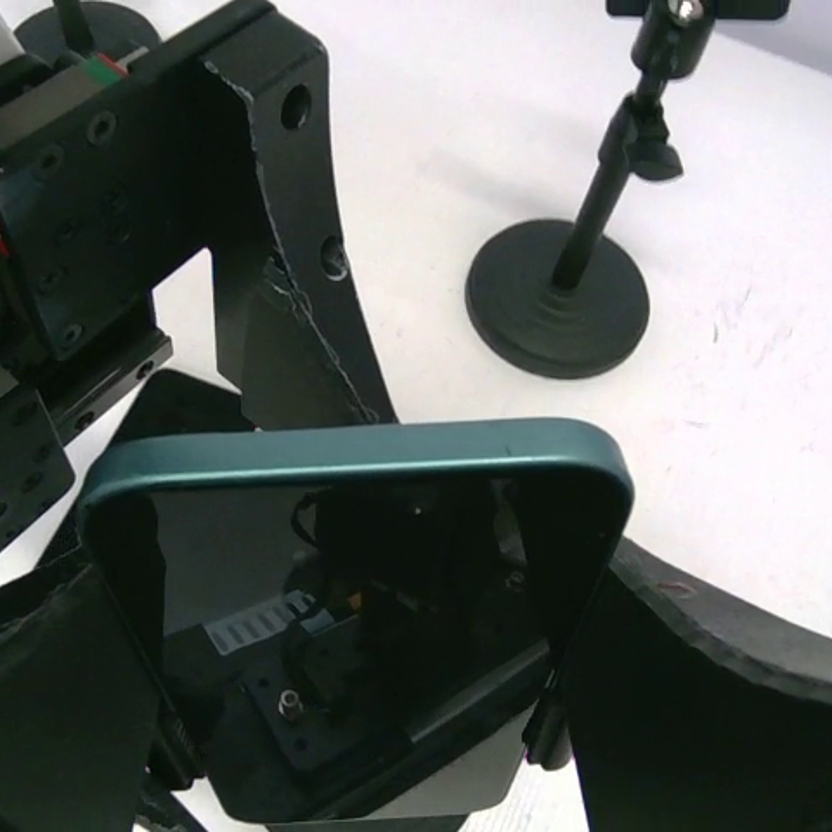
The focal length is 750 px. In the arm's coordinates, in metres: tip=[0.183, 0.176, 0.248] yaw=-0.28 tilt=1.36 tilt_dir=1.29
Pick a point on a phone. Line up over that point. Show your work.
Phone: at (356, 571)
Where the gripper would land: (350, 687)
Gap right in the picture ≈ -0.001 m
Gap up in the picture ≈ -0.022 m (measured parallel to the ground, though from here the point appears above the landing spot)
Picture right, in the arm's axes = (cos(yaw), sin(yaw)) = (cos(-0.28), sin(-0.28)) = (0.961, -0.276)
Picture up, in the arm's axes = (-sin(yaw), cos(yaw)) = (0.276, 0.961)
Move = gap right * picture right + gap up * picture up = -0.001 * (0.961, -0.276) + (-0.022) * (0.276, 0.961) = (-0.007, -0.021) m
Goal = tip + move = (0.183, 0.176) + (-0.007, -0.021) = (0.176, 0.155) m
Length of the move = sqrt((-0.007)^2 + (-0.021)^2) = 0.022 m
Lined up before the move (within 0.02 m)? 0.022 >= 0.02, so no
